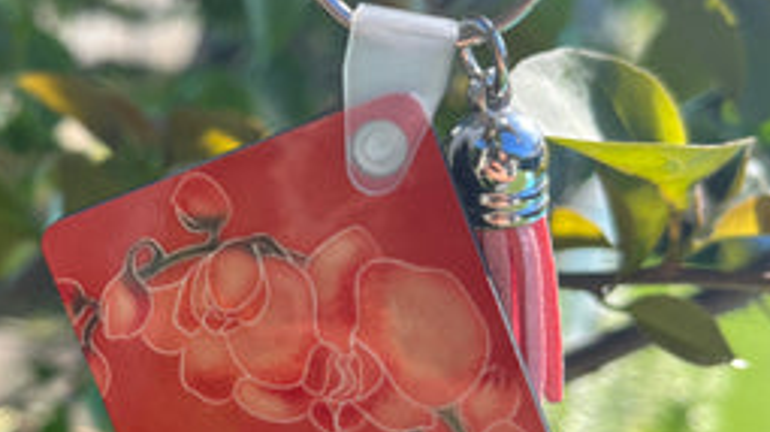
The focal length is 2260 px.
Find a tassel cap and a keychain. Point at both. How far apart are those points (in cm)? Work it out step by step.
Tassel cap: at (499, 167), depth ≈ 24.5 cm
Keychain: at (354, 388), depth ≈ 25.5 cm
Difference across the image ≈ 2.9 cm
Depth difference = 25.5 - 24.5 = 1.0 cm
Distance = √(difference across the image² + depth difference²) = √(2.9² + 1.0²) = 3.1 cm
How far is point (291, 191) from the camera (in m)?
0.254
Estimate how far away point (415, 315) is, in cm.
25.1
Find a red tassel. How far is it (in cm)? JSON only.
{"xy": [529, 297], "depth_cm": 24.7}
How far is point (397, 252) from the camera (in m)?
0.250
